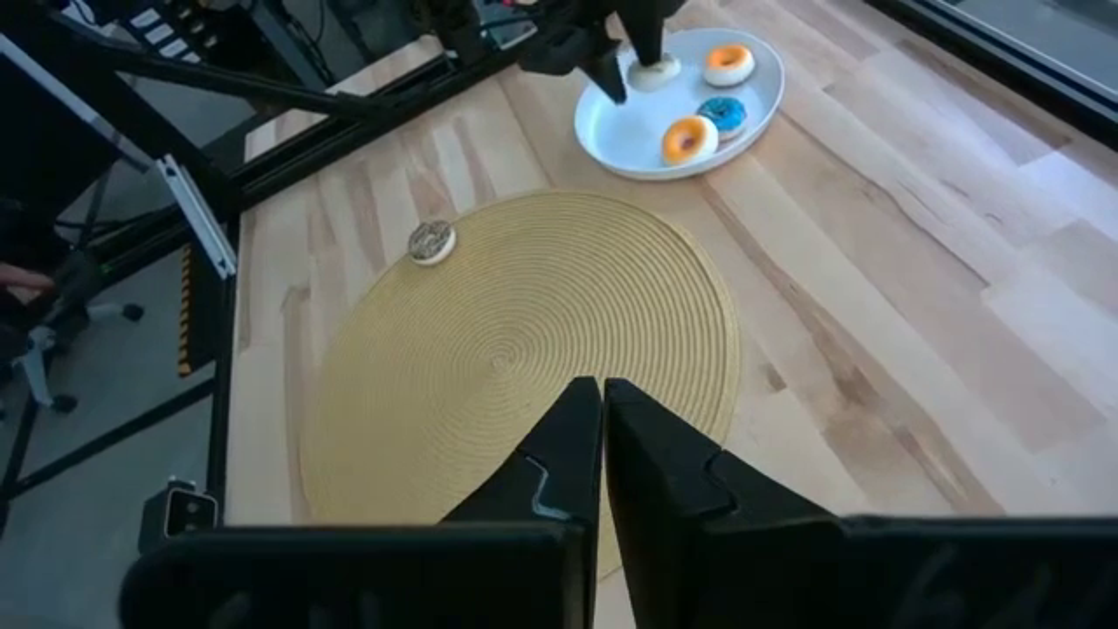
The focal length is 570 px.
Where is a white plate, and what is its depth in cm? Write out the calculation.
Pixel: (619, 130)
Opposite edges: (597, 160), (774, 51)
Size in pixels = √((774 - 597)² + (160 - 51)²) = 208 px
Actual size ≈ 19.1 cm
Depth = focal length × actual size / size in pixels = 570 × 19.1 / 208 = 52.3 cm
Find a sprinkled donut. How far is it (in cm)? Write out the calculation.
Pixel: (689, 145)
Opposite edges: (662, 140), (717, 140)
Size in pixels = 717 - 662 = 55 px
Actual size ≈ 4.6 cm
Depth = focal length × actual size / size in pixels = 570 × 4.6 / 55 = 47.7 cm
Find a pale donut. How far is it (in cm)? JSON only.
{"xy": [650, 77], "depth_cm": 51.1}
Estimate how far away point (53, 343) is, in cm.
232.6
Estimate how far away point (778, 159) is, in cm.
48.0
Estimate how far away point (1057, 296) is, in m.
0.35
